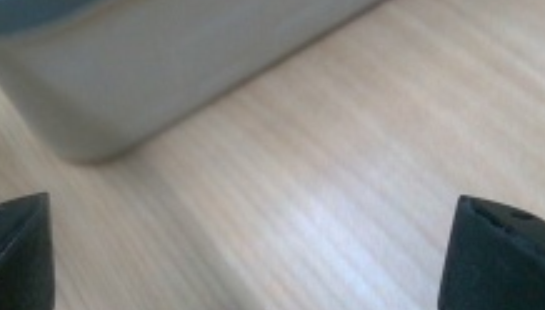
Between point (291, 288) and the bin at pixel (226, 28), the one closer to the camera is point (291, 288).
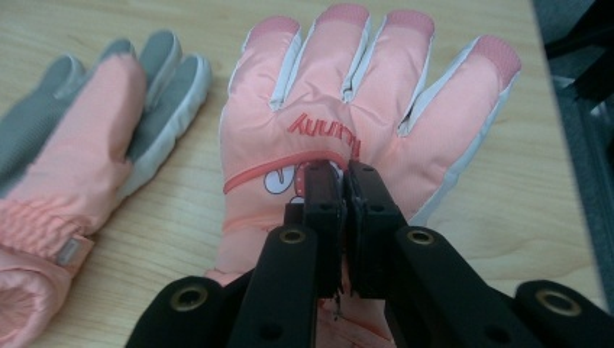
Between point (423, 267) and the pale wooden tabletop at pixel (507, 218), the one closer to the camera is point (423, 267).
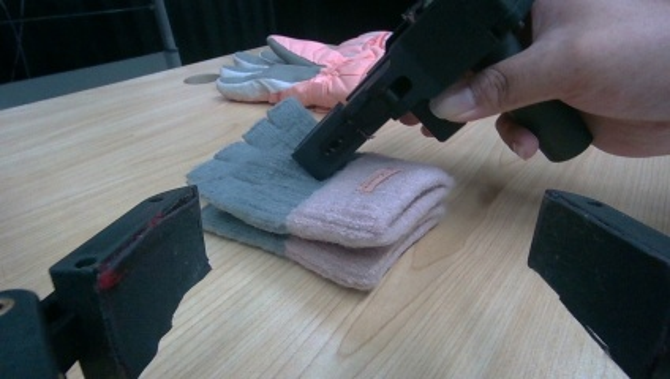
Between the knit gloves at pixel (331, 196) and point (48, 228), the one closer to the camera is the knit gloves at pixel (331, 196).
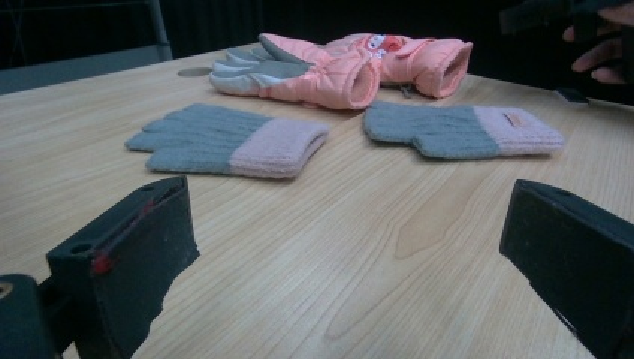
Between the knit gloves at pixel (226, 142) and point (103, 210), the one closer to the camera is point (103, 210).
